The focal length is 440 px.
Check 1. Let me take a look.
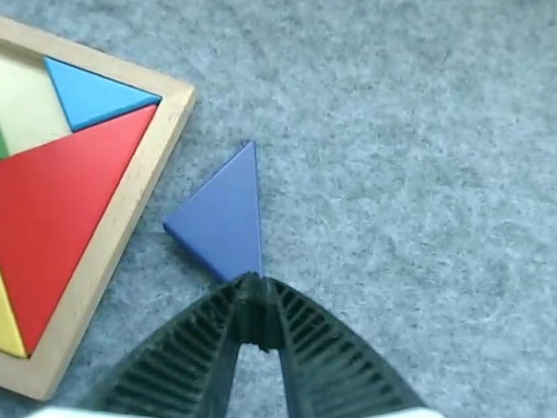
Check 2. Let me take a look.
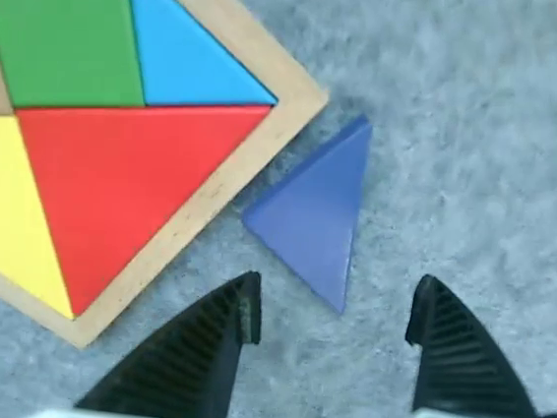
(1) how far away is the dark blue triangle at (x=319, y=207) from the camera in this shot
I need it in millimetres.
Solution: 130
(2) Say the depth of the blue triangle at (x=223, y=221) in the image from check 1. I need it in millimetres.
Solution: 157
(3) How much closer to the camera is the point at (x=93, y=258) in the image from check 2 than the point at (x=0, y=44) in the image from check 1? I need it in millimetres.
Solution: 35
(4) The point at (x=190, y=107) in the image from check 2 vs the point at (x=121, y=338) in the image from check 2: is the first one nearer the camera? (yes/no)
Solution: Yes
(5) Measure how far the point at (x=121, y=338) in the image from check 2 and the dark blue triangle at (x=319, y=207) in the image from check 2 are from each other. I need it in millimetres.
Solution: 92
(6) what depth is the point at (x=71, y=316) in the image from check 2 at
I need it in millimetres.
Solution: 152
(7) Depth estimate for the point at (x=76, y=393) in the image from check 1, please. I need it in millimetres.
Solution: 149
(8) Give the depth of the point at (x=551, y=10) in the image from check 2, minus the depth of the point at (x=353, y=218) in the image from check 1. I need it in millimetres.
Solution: -57
